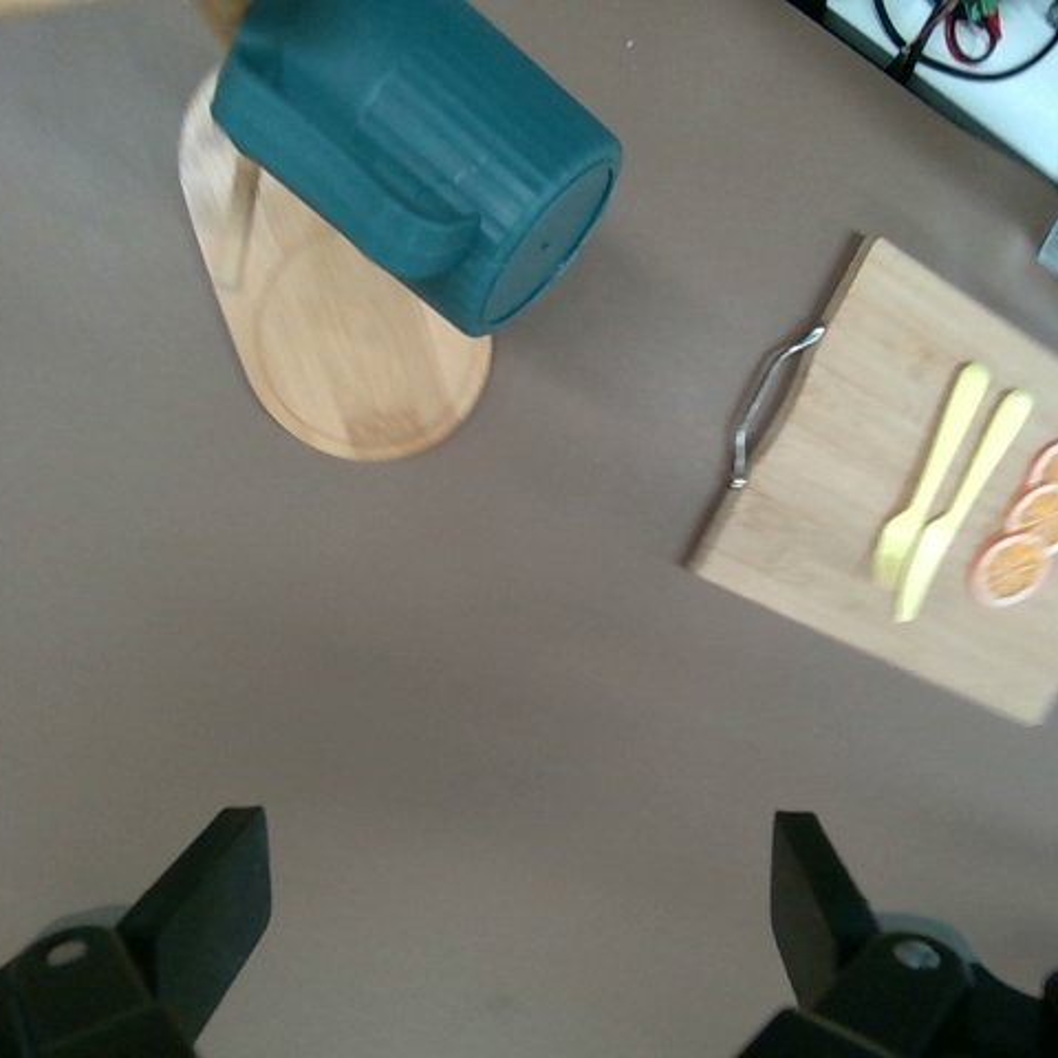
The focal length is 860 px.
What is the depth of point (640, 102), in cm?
48.5
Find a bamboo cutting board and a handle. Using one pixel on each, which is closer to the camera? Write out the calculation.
Bamboo cutting board: at (790, 541), depth ~ 56.8 cm
Handle: at (402, 225), depth ~ 22.1 cm
Comparison: 22.1 < 56.8
Answer: handle
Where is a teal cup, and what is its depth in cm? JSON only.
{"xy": [402, 115], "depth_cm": 22.7}
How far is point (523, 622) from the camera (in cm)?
55.6
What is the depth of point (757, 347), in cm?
54.2
